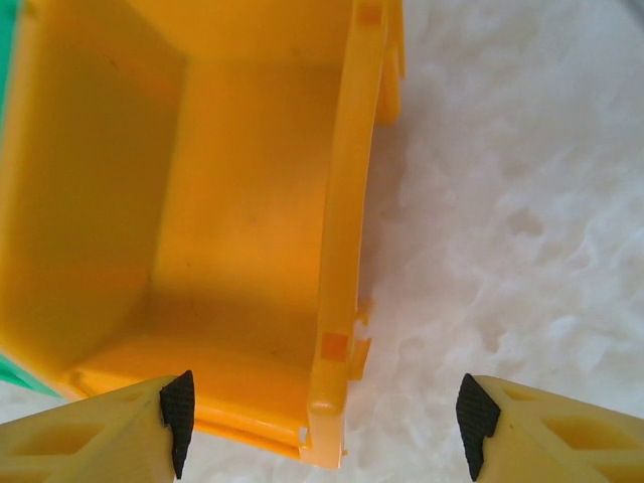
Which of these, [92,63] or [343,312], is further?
[92,63]

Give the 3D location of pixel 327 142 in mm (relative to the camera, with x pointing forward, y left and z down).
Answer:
(186, -3, -49)

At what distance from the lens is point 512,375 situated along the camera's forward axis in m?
0.16

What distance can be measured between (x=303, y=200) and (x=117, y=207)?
0.08 metres

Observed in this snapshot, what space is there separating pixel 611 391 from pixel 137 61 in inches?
9.43

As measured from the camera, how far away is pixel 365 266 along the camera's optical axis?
0.18 meters

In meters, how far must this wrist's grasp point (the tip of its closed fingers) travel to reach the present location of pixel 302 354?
0.09

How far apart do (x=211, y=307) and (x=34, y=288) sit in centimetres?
7.5

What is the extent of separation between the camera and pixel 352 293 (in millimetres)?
106

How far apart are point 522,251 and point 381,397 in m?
0.09

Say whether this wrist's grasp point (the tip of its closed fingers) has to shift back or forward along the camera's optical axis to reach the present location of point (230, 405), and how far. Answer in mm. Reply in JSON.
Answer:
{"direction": "forward", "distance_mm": 50}

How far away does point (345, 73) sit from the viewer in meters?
0.11

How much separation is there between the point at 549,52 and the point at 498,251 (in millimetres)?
88

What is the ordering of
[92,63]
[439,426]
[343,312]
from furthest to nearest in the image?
[439,426] > [92,63] > [343,312]

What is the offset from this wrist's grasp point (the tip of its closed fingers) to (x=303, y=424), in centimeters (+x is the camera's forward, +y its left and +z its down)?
(4.1, 0.7, 2.5)

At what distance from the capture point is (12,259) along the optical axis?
0.422 ft

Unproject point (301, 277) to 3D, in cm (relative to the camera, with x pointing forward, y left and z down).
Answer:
(18.6, 1.0, 1.5)

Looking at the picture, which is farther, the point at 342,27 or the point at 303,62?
the point at 303,62

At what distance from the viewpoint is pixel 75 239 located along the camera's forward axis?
152mm

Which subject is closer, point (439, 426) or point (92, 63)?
point (92, 63)

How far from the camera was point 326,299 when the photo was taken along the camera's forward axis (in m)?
0.11

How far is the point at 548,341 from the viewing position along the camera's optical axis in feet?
0.53

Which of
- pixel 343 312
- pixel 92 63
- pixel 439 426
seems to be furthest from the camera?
pixel 439 426

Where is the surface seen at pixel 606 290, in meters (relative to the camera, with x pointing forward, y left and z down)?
(0.158, -0.114, 0.018)

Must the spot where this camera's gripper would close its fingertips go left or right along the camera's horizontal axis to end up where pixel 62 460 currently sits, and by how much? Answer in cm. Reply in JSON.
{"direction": "left", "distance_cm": 3.9}

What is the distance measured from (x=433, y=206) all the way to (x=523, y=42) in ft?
0.27

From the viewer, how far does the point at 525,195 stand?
0.17m
